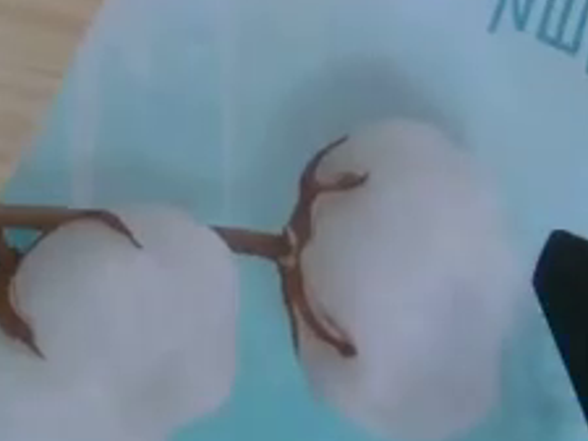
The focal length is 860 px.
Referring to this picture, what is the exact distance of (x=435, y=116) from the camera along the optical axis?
15.7cm

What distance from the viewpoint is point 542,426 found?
0.144 meters

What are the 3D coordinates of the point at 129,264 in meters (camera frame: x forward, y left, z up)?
(0.132, 0.026, -0.007)

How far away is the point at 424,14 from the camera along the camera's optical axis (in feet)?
0.532

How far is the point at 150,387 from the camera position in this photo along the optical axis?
0.128 metres

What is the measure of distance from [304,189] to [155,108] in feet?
0.094

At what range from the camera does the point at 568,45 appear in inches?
6.49

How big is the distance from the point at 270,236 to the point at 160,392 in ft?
0.103

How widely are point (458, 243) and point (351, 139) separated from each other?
2.5 centimetres

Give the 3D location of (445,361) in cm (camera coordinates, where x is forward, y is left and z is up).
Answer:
(14.2, -2.4, -2.3)

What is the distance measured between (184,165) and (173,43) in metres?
0.023

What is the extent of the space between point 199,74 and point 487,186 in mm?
54

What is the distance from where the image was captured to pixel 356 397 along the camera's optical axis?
5.38 inches

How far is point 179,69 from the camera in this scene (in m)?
0.148

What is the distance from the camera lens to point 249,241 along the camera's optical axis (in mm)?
139

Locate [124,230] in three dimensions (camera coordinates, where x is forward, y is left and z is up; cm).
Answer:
(13.5, 2.7, -0.2)

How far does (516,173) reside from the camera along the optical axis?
0.158 metres

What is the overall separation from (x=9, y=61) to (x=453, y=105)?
110 mm
